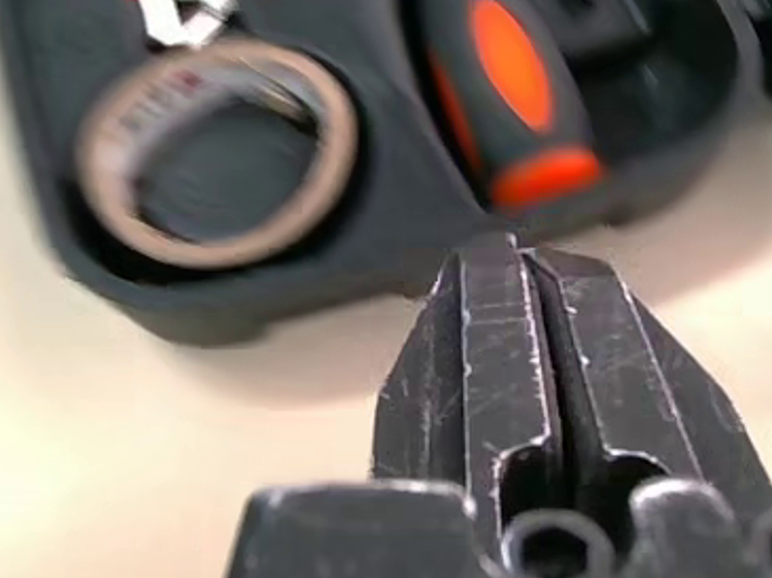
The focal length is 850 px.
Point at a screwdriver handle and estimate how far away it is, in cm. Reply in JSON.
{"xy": [506, 89], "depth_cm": 16.4}
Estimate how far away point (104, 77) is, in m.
0.172
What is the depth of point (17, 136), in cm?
16.0
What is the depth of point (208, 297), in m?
0.143
